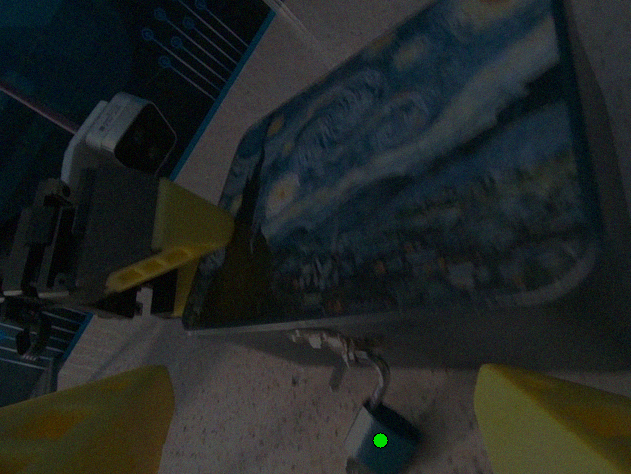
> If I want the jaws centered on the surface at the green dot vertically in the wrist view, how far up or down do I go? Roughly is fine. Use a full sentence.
Aligning the fingers with the surface at the green dot, as seen in the wrist camera, takes a vertical move of 6 cm down.
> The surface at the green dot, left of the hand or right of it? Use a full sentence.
To reach the surface at the green dot, the hand has to go right.
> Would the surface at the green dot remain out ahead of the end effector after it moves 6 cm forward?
nope
